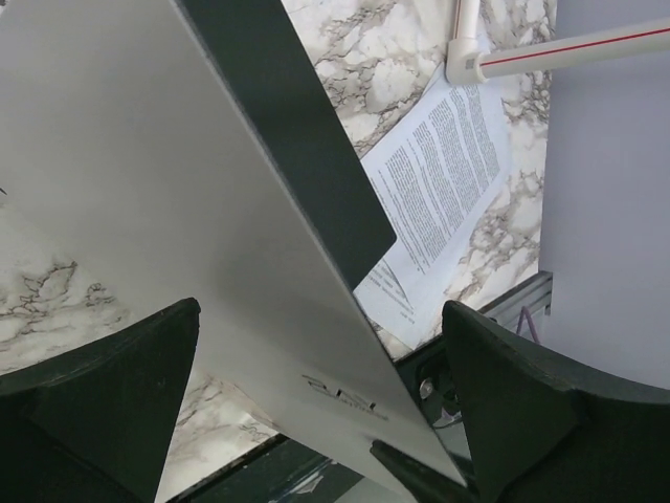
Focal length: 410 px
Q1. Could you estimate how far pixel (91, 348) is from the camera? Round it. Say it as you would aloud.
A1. Ten centimetres.

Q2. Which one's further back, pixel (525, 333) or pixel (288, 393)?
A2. Pixel (525, 333).

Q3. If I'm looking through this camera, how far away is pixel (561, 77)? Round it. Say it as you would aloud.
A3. Sixty-eight centimetres.

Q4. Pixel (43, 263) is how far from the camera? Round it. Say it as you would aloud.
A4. Twenty-six centimetres.

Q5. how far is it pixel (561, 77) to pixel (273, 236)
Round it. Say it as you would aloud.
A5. Seventy-five centimetres.

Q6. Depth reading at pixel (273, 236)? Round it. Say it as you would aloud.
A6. Eleven centimetres.

